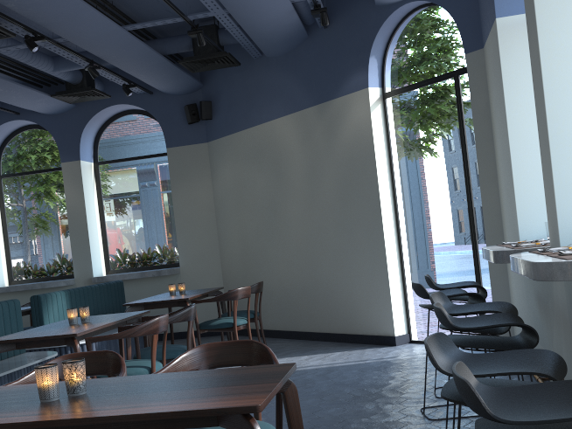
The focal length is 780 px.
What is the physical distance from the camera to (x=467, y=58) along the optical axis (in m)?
7.03

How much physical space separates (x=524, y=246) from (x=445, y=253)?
9.40 feet

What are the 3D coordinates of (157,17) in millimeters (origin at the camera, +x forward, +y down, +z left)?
(8903, -2245, 1460)

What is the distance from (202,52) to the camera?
9.09m

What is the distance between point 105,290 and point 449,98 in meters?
4.42

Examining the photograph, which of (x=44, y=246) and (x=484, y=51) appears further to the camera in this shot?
(x=44, y=246)

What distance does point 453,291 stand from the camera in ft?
16.7

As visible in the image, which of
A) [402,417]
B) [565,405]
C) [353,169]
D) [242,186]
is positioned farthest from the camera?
[242,186]

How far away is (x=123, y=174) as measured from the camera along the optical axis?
37.6 feet

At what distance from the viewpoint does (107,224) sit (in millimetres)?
11498

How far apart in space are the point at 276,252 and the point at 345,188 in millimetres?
1558

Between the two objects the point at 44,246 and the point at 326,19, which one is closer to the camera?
the point at 326,19

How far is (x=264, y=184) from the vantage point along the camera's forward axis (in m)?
9.71

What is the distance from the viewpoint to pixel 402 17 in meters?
7.87

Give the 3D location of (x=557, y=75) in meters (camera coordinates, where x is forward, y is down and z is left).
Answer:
(4.30, -0.75, -1.47)

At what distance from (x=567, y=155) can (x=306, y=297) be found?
5.22 metres

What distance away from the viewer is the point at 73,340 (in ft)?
16.5

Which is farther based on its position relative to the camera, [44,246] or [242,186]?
[44,246]

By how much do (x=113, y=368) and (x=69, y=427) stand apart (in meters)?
1.12

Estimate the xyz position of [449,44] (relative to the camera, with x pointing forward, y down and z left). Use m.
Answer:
(7.46, -1.60, -1.53)

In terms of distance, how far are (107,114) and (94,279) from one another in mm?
2423

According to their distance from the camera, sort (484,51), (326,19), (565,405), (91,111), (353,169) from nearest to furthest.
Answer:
1. (565,405)
2. (484,51)
3. (326,19)
4. (353,169)
5. (91,111)

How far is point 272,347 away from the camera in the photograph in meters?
8.90
